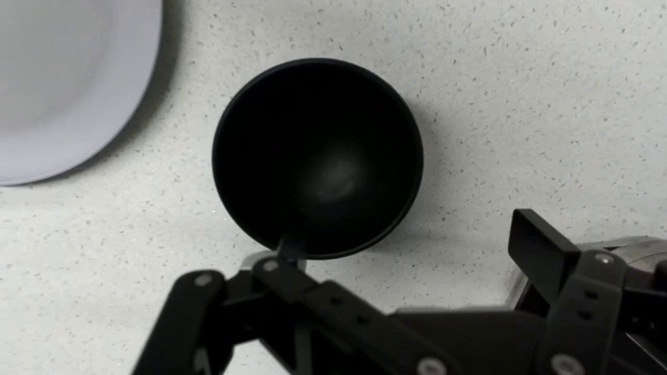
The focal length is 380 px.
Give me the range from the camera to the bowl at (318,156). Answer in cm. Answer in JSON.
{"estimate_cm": 25.9}

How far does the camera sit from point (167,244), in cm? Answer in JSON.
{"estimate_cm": 30.1}

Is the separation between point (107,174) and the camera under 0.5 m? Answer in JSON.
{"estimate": true}

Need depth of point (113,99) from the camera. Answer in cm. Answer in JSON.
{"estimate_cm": 24.9}

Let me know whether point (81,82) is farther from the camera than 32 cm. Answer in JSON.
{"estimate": false}

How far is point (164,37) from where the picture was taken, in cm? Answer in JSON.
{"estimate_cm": 24.7}

